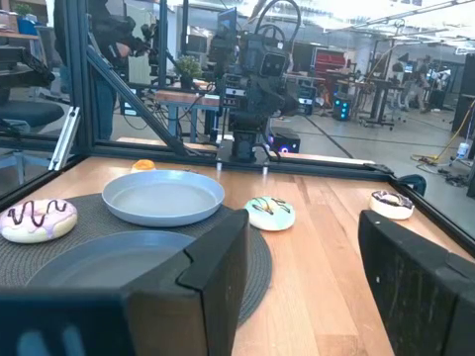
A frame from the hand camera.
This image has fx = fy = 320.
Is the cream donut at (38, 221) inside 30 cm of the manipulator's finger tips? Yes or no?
no

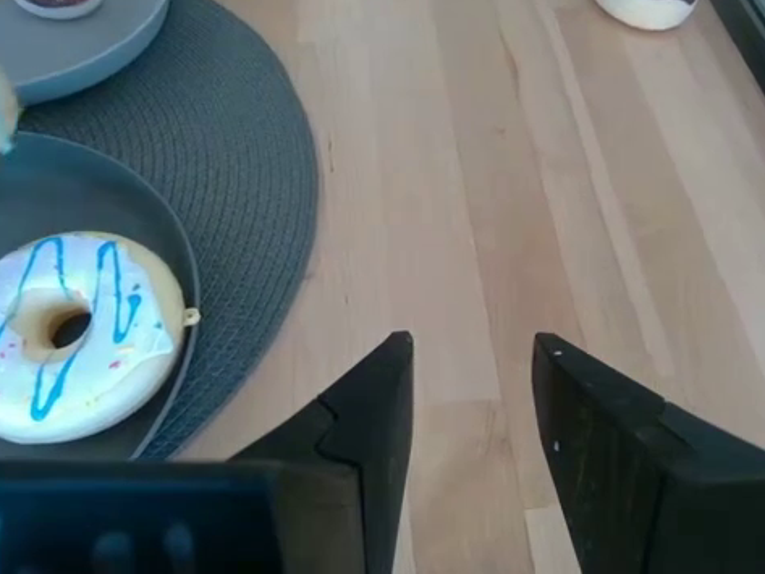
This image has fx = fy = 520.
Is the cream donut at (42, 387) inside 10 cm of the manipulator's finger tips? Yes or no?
no

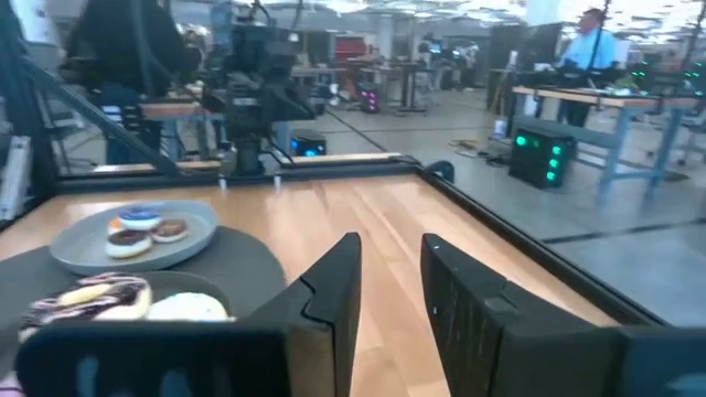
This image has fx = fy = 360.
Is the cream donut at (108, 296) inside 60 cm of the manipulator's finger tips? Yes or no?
yes

